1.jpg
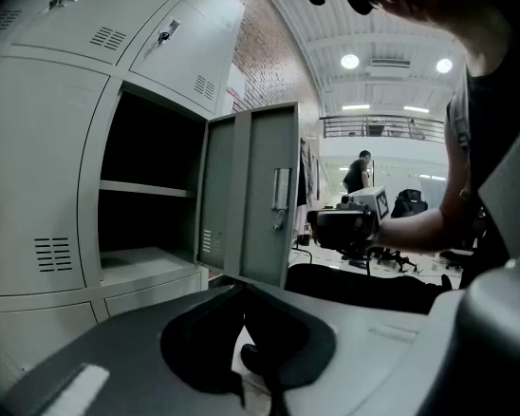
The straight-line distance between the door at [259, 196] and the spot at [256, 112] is 22.1 centimeters.
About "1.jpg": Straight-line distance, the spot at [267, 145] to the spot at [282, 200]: 14.0 centimeters.
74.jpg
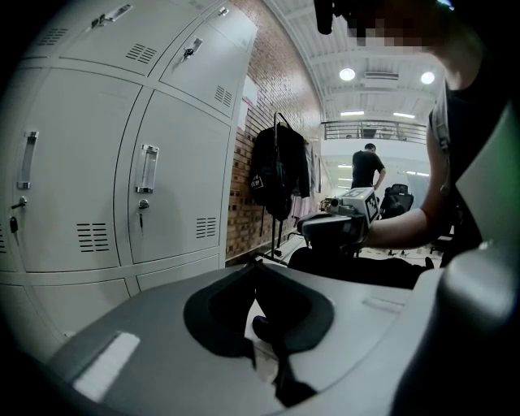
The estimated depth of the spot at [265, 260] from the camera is 130.9 centimeters.
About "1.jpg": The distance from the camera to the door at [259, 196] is 33.8 centimeters.
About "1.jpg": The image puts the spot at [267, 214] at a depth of 32.8 centimeters.
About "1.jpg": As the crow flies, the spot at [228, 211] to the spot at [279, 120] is 26.0 centimeters.
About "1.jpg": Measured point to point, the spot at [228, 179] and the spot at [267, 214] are 14.0 centimeters apart.
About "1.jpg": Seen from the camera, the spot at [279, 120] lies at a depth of 32.4 centimeters.
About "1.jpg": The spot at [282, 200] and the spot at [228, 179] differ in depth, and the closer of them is the spot at [282, 200].
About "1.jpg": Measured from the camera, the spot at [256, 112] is 34.0 centimeters away.
